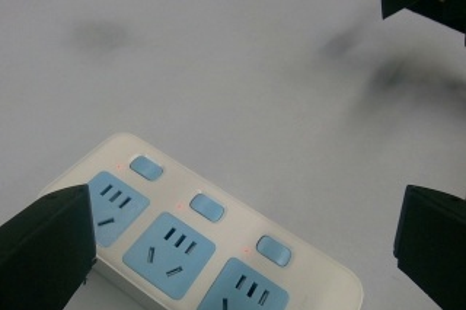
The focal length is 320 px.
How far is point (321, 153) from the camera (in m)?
0.256
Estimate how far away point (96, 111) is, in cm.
24.1
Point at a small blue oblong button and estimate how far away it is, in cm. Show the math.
Location: (203, 204)
Endpoints: (193, 198), (221, 216)
Apparent span = √((221 − 193)² + (216 − 198)²) = 33 px
True span ≈ 1.9 cm
Depth = focal length × true span ÷ apparent span = 320 × 1.9 ÷ 33 = 18.4 cm
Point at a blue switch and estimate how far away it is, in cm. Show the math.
Location: (270, 248)
Endpoints: (259, 240), (289, 261)
Apparent span = √((289 − 259)² + (261 − 240)²) = 37 px
True span ≈ 1.8 cm
Depth = focal length × true span ÷ apparent span = 320 × 1.8 ÷ 37 = 15.6 cm
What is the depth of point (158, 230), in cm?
16.1
